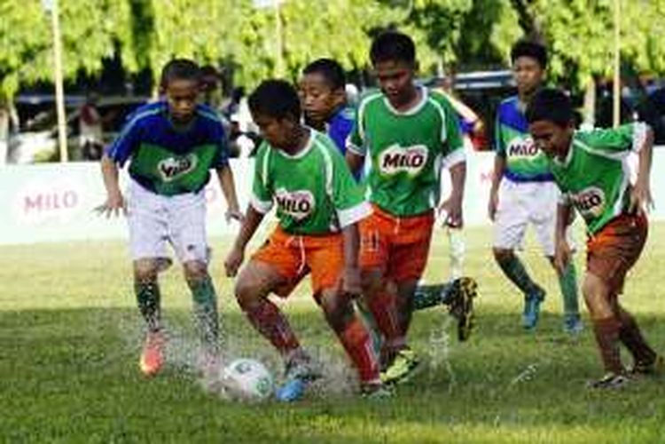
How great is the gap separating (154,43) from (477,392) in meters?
27.3

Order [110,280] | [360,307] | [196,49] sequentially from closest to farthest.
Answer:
[360,307] → [110,280] → [196,49]

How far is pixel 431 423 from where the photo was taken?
26.9 feet

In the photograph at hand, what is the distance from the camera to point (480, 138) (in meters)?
30.2

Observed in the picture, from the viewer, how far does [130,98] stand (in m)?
45.5

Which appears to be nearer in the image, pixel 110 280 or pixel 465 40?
pixel 110 280

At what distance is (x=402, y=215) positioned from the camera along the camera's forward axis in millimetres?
9977

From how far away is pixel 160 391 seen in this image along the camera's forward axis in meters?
9.62

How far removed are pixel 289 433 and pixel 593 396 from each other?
1.77 meters

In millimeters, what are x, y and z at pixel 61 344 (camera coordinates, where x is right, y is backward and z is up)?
(-1804, -12305, -812)

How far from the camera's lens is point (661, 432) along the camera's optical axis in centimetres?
771

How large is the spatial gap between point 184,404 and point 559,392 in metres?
1.85

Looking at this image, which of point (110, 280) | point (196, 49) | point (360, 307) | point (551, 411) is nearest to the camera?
point (551, 411)

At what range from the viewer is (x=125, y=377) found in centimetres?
1030

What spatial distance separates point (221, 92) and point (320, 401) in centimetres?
2766

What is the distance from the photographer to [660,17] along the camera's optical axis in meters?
37.0

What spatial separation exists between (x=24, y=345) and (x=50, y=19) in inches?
909

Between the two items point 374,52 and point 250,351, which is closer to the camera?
point 374,52

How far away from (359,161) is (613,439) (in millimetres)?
2948

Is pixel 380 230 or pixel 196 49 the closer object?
pixel 380 230

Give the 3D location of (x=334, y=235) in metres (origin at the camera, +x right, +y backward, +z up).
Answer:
(0.01, -9.22, -0.07)

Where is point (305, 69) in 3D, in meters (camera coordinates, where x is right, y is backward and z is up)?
(-0.15, -10.09, 0.83)

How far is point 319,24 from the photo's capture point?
36562 mm
